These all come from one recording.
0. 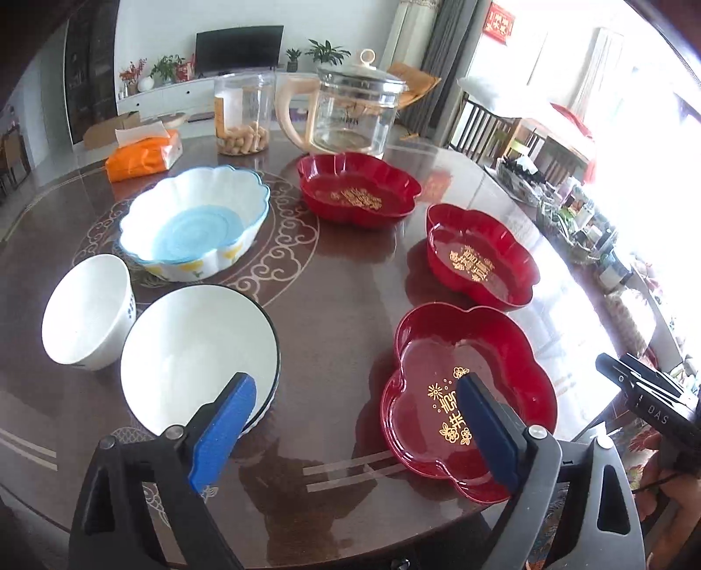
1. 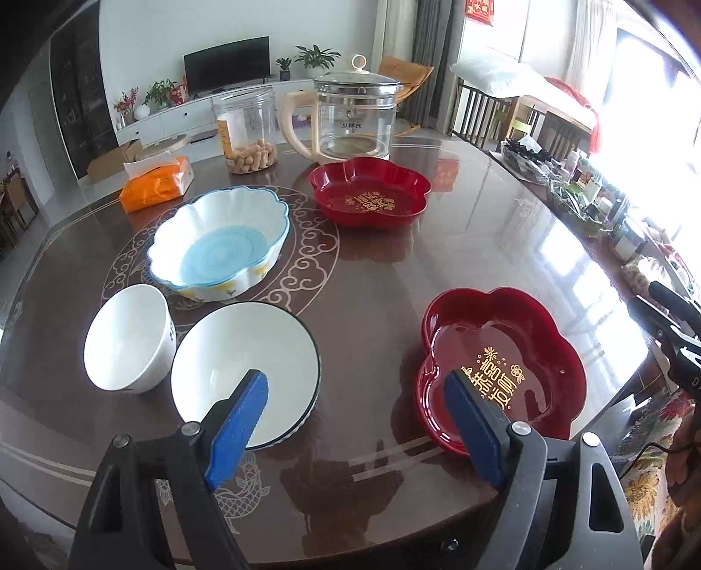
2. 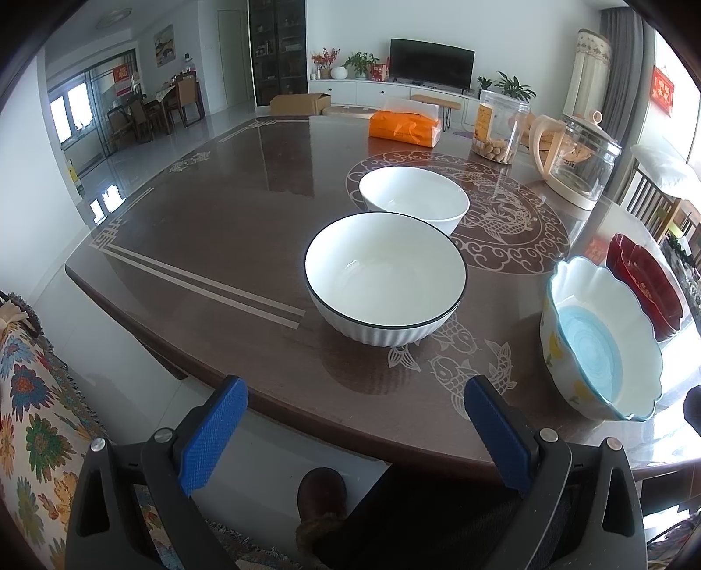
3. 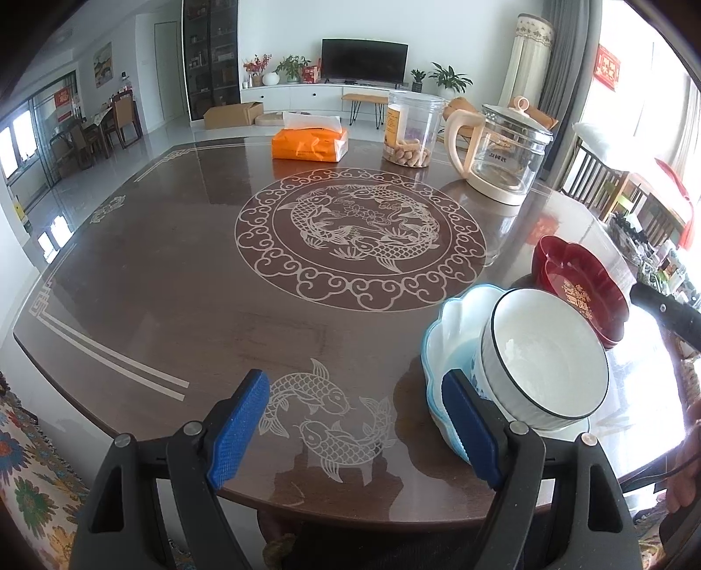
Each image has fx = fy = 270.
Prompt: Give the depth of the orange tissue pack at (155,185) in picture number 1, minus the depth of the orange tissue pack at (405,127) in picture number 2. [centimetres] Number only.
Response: -10.2

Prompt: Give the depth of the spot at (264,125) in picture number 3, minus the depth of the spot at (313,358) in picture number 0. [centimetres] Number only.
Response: 195.5

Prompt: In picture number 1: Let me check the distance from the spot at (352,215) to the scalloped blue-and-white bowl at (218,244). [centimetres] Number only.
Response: 17.4

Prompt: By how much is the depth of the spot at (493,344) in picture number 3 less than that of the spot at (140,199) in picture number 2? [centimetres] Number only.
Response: 22.3

